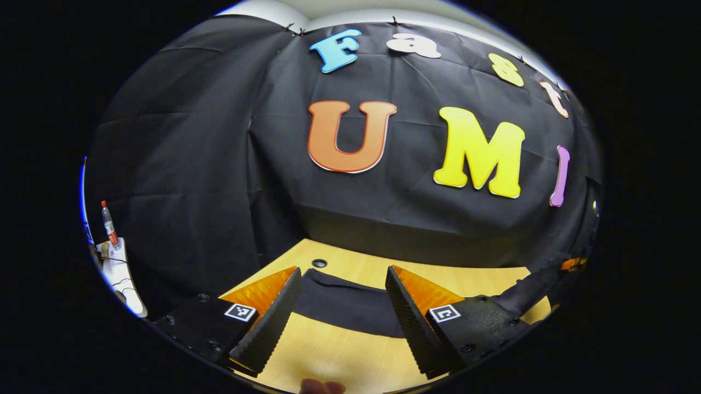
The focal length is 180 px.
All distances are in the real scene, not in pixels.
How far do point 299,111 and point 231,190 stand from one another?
442 millimetres

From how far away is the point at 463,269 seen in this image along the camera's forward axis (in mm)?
530

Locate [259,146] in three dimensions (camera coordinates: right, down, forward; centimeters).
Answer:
(-36.3, -24.5, 60.5)

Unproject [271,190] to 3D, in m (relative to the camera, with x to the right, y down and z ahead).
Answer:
(-0.320, -0.047, 0.667)

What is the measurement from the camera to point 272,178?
2.111ft

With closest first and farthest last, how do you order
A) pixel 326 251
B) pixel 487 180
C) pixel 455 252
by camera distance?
pixel 487 180, pixel 455 252, pixel 326 251

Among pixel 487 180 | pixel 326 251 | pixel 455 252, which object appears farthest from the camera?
pixel 326 251

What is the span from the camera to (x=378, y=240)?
603 mm

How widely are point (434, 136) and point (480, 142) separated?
0.536ft

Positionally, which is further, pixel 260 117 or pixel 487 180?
pixel 260 117

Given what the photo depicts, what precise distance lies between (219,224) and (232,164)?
0.276 metres

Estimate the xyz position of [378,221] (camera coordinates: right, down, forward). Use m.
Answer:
(0.093, 0.079, 0.568)

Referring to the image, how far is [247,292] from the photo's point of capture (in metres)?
0.085

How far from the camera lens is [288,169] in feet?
2.026

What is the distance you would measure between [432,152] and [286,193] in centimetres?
54.6

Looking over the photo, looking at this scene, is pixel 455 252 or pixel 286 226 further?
pixel 286 226

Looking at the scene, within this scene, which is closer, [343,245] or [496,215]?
[496,215]

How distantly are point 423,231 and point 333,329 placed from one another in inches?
16.75

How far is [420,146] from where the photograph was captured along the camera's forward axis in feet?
1.609

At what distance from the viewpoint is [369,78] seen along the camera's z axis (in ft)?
1.628

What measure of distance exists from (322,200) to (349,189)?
4.21 inches

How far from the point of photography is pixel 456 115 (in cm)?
42.2

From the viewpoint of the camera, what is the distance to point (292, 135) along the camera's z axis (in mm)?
593
